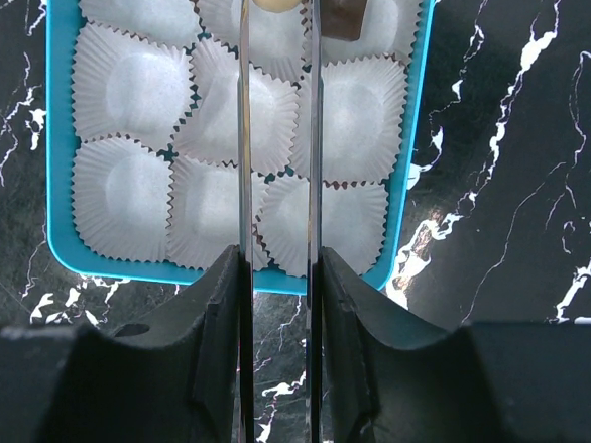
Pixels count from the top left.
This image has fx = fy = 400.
Q: If the camera swivels sideways, in which direction, right or left, is the paper cup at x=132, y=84 lost before it is ever centred?
[A] left
[B] right
A: B
Q: If the paper cup slid a bit rightward in the camera's view, would the room between it and the gripper become smaller or larger?
[A] smaller
[B] larger
A: A
